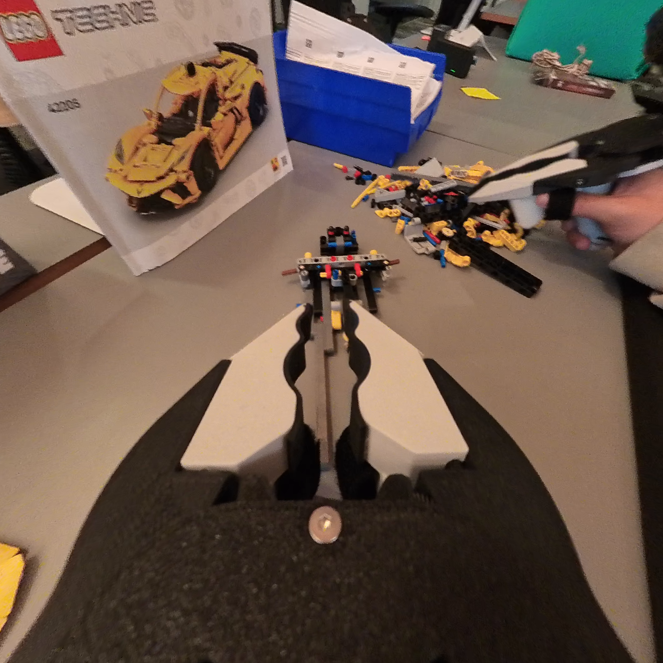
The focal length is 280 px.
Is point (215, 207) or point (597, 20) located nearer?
point (215, 207)

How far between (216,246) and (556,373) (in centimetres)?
35.3

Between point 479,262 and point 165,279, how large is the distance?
0.327 meters

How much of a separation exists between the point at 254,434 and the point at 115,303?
260 millimetres

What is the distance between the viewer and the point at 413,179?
368 mm

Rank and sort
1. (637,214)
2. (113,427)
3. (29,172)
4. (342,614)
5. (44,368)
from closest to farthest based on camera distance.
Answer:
(342,614)
(113,427)
(44,368)
(637,214)
(29,172)

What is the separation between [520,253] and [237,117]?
360 millimetres

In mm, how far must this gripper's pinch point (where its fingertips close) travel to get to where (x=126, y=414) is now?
170

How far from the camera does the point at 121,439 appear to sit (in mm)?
189

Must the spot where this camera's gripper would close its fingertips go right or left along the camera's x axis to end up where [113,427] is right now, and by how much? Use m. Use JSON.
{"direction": "left", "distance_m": 0.151}

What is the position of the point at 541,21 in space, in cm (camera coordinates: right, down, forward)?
(65.9, -97.1, 87.1)

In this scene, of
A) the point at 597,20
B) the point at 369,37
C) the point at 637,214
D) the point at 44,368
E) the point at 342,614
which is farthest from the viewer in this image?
the point at 597,20

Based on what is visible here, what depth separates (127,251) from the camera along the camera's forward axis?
0.836 ft

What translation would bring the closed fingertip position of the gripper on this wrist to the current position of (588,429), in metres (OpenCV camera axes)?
(0.199, 0.091, 0.063)

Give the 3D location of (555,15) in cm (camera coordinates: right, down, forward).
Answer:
(68.3, -96.4, 84.7)

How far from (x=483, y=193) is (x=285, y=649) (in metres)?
0.384

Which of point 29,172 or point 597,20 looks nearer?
point 597,20

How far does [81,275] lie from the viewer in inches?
10.60

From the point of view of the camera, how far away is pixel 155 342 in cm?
23.3

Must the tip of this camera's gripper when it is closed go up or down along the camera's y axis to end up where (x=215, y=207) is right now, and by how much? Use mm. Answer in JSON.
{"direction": "up", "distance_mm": 126}

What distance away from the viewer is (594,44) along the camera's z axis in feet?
2.763

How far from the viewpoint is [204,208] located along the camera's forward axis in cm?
30.2

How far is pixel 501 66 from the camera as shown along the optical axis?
0.880 meters

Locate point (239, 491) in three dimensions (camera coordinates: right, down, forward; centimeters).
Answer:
(-2.0, 3.5, 6.2)

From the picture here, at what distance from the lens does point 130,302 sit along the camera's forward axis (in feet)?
0.837

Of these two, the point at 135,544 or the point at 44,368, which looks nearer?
the point at 135,544

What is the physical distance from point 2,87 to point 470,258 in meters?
0.377
